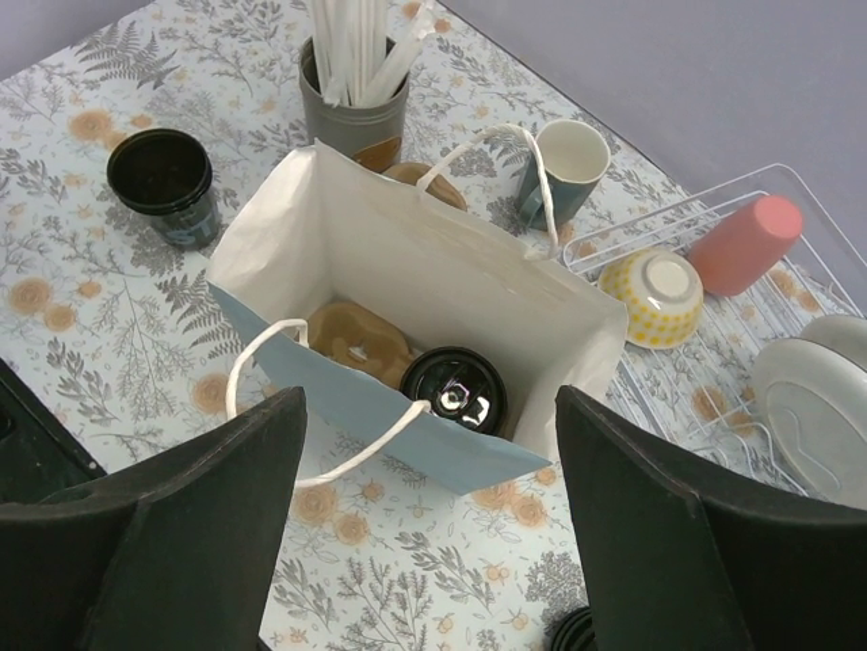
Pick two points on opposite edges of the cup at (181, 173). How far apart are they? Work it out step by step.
Actual size ≈ 8.6 cm
Opposite edges: (143, 217), (203, 149)
Size in the image = √((203 - 143)² + (217 - 149)²) = 91 px
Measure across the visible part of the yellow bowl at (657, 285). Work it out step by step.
Actual size ≈ 11.0 cm
Opposite edges: (633, 253), (682, 342)
Size in the image = √((682 - 633)² + (342 - 253)²) = 102 px
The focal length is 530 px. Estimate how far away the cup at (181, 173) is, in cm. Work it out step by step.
Distance from the camera = focal length × actual size / size in the image = 530 × 8.6 / 91 = 50.1 cm
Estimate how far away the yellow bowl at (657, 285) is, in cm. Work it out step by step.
Distance from the camera = focal length × actual size / size in the image = 530 × 11.0 / 102 = 57.2 cm
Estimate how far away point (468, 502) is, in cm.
51.8
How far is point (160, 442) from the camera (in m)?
0.50
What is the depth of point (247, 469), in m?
0.10
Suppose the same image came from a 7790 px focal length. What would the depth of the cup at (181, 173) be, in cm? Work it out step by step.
Distance from the camera = focal length × actual size / size in the image = 7790 × 8.6 / 91 = 736.2 cm
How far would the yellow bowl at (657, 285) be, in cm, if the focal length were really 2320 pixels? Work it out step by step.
Distance from the camera = focal length × actual size / size in the image = 2320 × 11.0 / 102 = 250.2 cm
